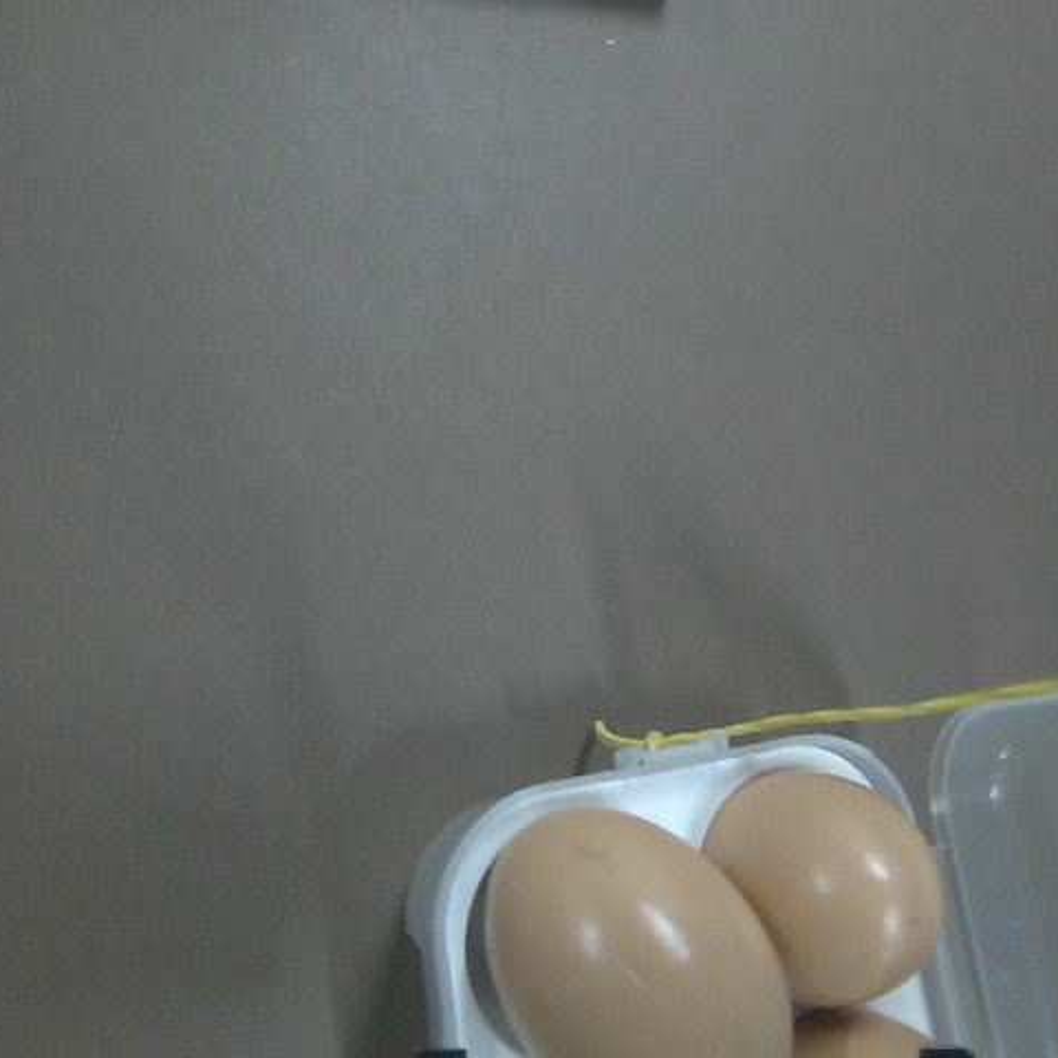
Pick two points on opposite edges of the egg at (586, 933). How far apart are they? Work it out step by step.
Actual size ≈ 4.6 cm
Edges: (486, 933), (763, 933)
Size in the image = 763 − 486 = 277 px
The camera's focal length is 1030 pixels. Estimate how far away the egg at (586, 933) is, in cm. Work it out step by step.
Depth = focal length × actual size / size in the image = 1030 × 4.6 / 277 = 17.1 cm
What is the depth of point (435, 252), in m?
0.245
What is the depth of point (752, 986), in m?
0.161
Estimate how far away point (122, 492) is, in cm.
20.4
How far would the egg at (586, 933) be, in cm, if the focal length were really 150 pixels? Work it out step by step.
Depth = focal length × actual size / size in the image = 150 × 4.6 / 277 = 2.5 cm
